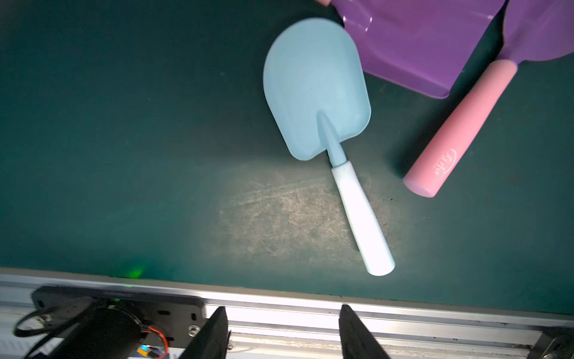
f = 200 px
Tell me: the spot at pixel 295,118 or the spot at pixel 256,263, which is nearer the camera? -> The spot at pixel 295,118.
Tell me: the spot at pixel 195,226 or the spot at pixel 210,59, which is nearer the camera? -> The spot at pixel 210,59.
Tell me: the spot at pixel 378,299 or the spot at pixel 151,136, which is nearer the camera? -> The spot at pixel 151,136.
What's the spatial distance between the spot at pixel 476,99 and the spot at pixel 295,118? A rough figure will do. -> 14 cm.
